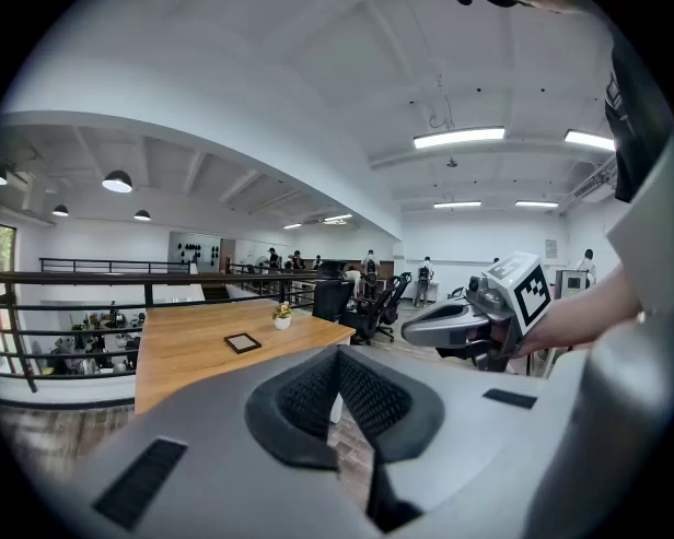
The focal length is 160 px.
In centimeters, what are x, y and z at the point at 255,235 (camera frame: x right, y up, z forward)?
(-302.9, 125.9, 567.5)

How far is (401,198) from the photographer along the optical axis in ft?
14.719

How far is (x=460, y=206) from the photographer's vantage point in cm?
369.2

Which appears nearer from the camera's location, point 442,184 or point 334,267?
point 334,267

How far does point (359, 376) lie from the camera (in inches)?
3.20

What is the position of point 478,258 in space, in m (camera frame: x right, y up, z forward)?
(4.233, 0.308, 4.057)

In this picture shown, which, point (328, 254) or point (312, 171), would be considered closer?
point (312, 171)

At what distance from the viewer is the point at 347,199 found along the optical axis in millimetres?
2718

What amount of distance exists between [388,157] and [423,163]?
2.675 feet

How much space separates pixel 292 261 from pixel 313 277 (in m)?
2.902

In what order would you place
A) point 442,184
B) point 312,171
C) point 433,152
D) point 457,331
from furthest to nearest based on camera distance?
point 442,184
point 433,152
point 312,171
point 457,331

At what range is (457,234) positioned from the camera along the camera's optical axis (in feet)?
14.428

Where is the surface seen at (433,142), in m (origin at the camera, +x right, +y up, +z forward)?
(1.291, 1.674, 1.670)

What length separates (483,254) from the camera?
397.9 centimetres

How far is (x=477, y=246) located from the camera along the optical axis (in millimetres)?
4067

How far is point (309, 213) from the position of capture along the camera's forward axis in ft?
19.588

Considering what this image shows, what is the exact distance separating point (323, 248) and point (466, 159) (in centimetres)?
510.8

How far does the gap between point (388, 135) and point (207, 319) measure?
12.002ft

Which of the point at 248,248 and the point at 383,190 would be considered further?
the point at 248,248

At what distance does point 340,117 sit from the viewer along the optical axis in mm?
2107

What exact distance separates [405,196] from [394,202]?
388mm

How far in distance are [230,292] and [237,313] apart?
512.3 cm

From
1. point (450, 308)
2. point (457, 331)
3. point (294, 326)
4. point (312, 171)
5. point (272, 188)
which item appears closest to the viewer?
point (457, 331)
